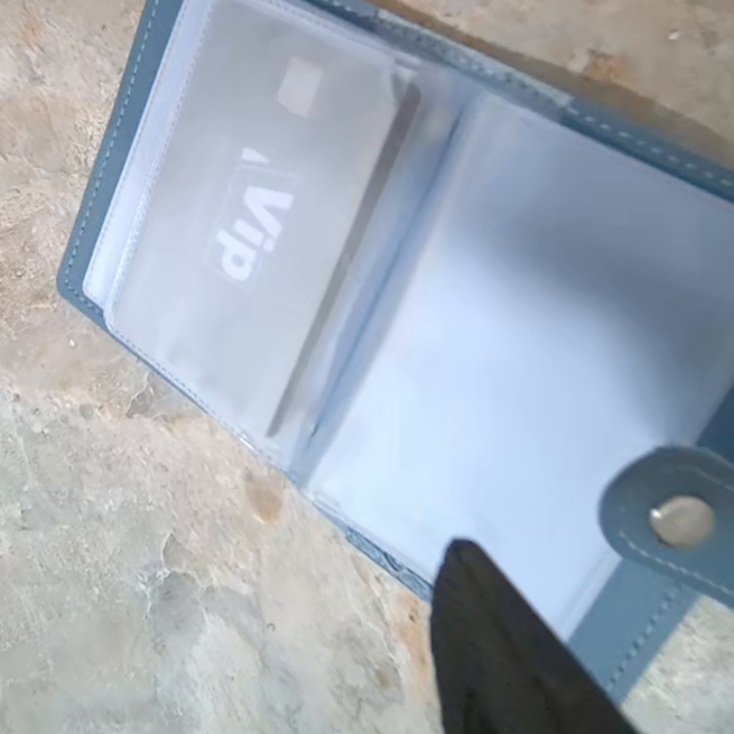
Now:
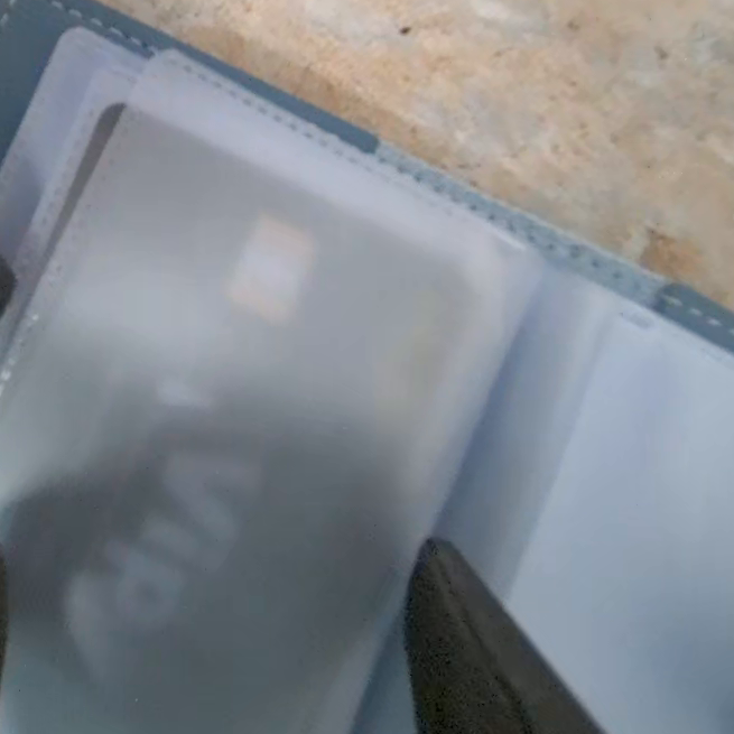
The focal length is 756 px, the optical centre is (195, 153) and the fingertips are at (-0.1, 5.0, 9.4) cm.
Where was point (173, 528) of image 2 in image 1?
[249, 227]
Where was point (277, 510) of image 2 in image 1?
[303, 220]
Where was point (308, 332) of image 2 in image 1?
[319, 122]
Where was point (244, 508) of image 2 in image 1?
[285, 218]
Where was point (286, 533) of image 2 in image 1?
[308, 234]
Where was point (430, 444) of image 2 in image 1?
[391, 189]
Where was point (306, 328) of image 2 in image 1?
[318, 120]
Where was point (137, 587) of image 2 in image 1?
[232, 258]
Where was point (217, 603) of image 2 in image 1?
[272, 270]
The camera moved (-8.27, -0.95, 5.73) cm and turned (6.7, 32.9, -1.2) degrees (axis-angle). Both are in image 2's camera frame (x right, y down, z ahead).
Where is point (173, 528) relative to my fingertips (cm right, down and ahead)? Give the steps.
Match in image 1: (249, 227)
Lens distortion: small
With the camera's turn undone = (249, 227) rotated by (-6.7, -32.9, 1.2) degrees = (-228, 334)
Shift in x = -228 − 173 = -401 px
Pixels from centre = -228 − 195 = -423 px
Depth = (focal length × move right − pixels from centre × move ahead) / shift = (756 × (-8.27) − (-423) × 5.73) / (-401) = (-6252.12 − (-2423.79)) / (-401) = -3828.33 / (-401) = 9.5 cm
Right of the camera ≈ -0.3 cm
Down from the camera ≈ 4.4 cm
From the fingertips = (right, down, depth) − fingertips = (-0.3, 4.4, 9.5) − (-0.1, 5.0, 9.4) = (-0.2, -0.6, 0.1) cm
Between the fingers? yes
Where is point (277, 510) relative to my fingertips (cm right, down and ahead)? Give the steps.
Match in image 1: (303, 220)
Lens distortion: small
With the camera's turn undone = (303, 220) rotated by (-6.7, -32.9, 1.2) degrees = (-159, 321)
Shift in x = -159 − 277 = -436 px
Pixels from centre = -159 − 195 = -354 px
Depth = (focal length × move right − pixels from centre × move ahead) / shift = (756 × (-8.27) − (-354) × 5.73) / (-436) = (-6252.12 − (-2028.42)) / (-436) = -4223.7 / (-436) = 9.7 cm
Right of the camera ≈ 1.1 cm
Down from the camera ≈ 4.3 cm
From the fingertips = (right, down, depth) − fingertips = (1.1, 4.3, 9.7) − (-0.1, 5.0, 9.4) = (1.2, -0.7, 0.3) cm
Between the fingers? maybe
